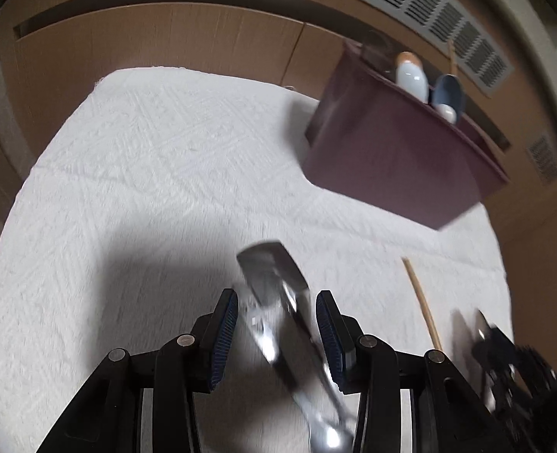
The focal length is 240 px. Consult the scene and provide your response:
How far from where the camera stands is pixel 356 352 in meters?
0.07

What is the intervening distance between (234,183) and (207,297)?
0.08 m

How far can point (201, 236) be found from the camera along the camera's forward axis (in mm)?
142

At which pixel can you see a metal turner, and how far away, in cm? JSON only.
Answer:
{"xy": [274, 277], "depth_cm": 14.3}

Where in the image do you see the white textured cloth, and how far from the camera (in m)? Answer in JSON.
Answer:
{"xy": [140, 172], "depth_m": 0.148}

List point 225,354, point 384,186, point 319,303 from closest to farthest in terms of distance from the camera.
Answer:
point 225,354 < point 319,303 < point 384,186

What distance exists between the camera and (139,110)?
0.18 meters

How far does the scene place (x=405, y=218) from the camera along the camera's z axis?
0.693ft

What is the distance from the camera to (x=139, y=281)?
116 millimetres

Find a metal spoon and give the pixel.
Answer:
[328,443]

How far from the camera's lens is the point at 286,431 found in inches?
3.84

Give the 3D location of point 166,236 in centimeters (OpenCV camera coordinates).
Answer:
(-6.8, 0.6, 13.4)

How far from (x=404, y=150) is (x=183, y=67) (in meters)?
0.26

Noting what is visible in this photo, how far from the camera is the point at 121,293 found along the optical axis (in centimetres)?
10.9

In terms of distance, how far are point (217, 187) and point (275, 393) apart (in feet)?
0.46

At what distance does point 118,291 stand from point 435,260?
10.42 inches

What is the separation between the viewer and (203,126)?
0.19 meters

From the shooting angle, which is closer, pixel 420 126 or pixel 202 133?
pixel 420 126

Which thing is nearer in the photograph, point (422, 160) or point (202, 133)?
point (422, 160)

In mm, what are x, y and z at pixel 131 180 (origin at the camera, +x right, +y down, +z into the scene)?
(-104, -34, 143)
